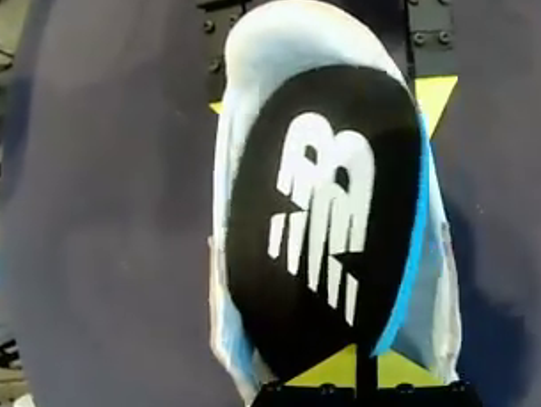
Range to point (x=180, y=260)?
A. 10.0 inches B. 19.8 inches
A. 10.0 inches
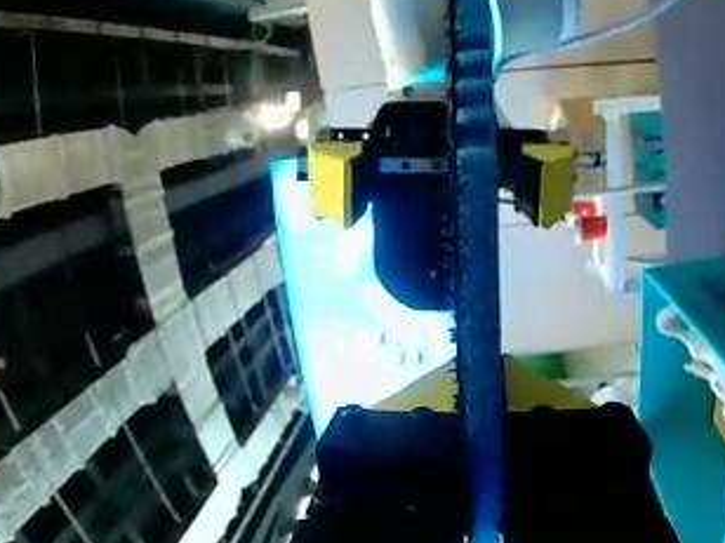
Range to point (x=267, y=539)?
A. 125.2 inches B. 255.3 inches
B. 255.3 inches
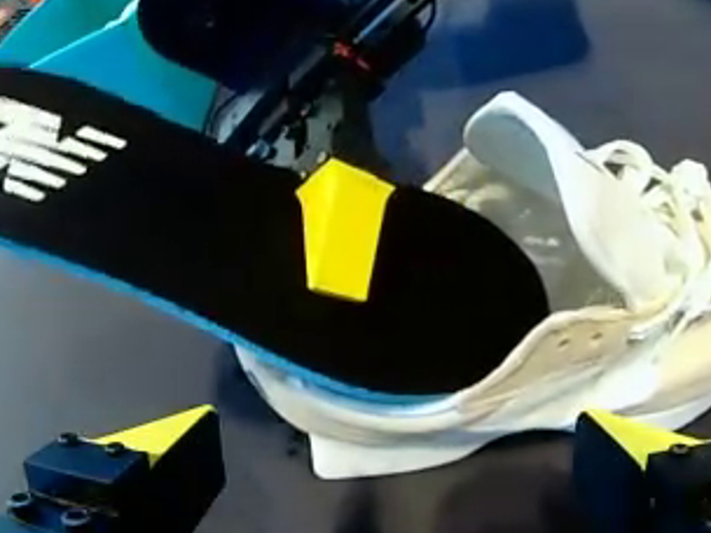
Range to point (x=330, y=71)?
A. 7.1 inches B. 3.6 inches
A. 7.1 inches
